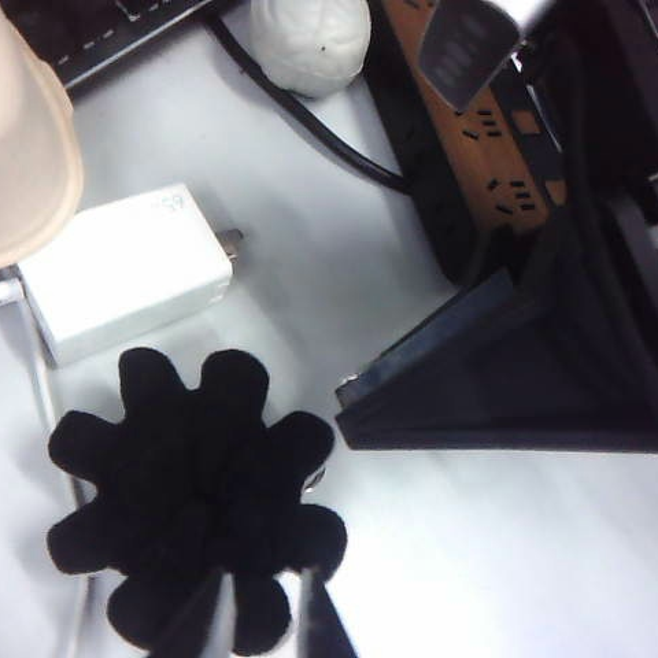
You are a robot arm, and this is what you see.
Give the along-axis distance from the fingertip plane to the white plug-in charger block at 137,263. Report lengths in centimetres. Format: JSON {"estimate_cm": 13.8}
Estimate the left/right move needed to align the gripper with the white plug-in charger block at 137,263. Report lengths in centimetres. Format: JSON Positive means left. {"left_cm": 5.9}
